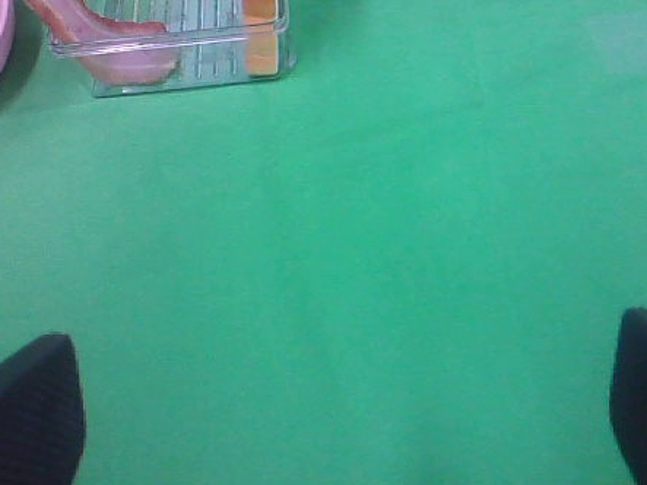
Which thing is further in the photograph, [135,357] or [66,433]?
[135,357]

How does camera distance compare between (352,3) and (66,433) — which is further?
(352,3)

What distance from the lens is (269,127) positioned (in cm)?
40.7

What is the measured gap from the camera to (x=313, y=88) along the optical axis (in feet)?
1.37

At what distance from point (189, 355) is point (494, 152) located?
0.19m

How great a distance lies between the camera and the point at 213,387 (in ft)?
1.11

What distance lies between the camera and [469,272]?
13.96 inches

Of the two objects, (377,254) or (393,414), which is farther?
(377,254)

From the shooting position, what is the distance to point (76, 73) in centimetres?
42.6

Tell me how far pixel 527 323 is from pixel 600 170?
0.10 m

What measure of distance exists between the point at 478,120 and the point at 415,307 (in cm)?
11.7

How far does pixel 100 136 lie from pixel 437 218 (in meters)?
0.20

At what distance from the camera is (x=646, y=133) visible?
38.3 cm

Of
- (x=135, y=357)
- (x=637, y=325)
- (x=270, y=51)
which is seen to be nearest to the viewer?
(x=637, y=325)

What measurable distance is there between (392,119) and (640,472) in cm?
30.7

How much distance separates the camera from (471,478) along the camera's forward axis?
0.31 metres

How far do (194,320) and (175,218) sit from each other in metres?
0.06

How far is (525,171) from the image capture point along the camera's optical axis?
37.9cm

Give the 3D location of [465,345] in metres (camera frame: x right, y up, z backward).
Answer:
(0.065, -0.047, -0.337)

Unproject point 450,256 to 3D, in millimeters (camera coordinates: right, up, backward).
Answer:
(62, -7, -359)

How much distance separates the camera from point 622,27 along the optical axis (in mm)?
421

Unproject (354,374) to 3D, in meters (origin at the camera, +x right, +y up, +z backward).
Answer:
(0.014, -0.059, -0.336)

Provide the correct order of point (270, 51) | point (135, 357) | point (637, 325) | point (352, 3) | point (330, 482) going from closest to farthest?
point (637, 325), point (330, 482), point (135, 357), point (270, 51), point (352, 3)
